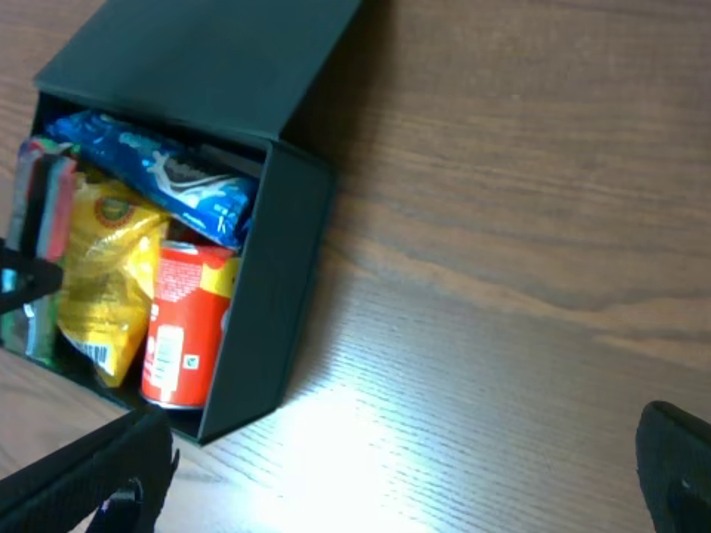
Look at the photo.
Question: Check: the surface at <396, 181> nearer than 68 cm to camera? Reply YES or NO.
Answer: YES.

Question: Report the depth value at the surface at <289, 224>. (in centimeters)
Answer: 29.7 cm.

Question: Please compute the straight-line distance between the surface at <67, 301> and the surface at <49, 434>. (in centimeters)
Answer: 18.8 cm.

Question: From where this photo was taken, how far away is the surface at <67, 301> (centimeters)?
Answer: 33.4 cm.

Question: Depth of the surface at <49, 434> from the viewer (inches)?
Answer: 17.6 in.

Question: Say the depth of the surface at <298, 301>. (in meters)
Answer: 0.331 m.

